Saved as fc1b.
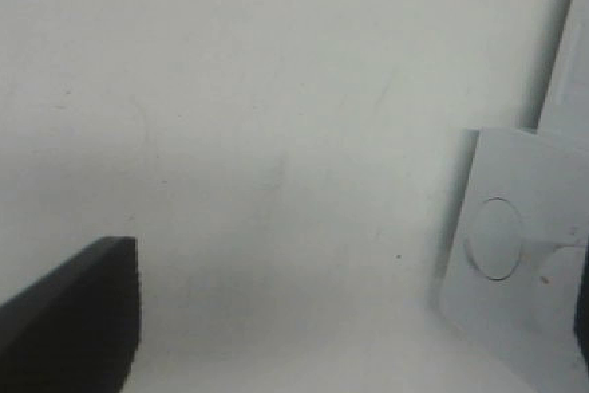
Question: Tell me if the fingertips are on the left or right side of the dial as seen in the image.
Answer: left

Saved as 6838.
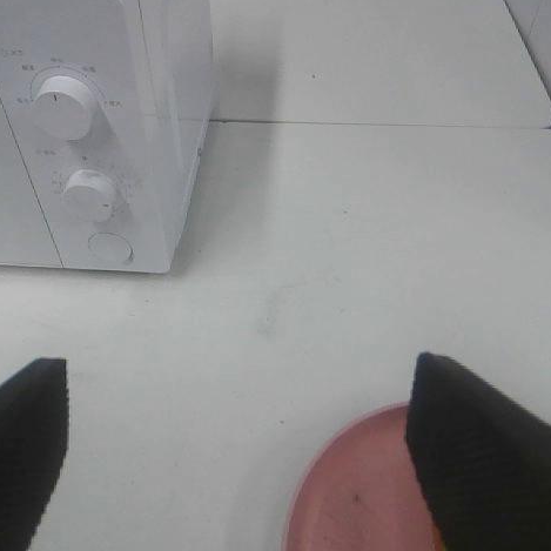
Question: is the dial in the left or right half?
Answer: left

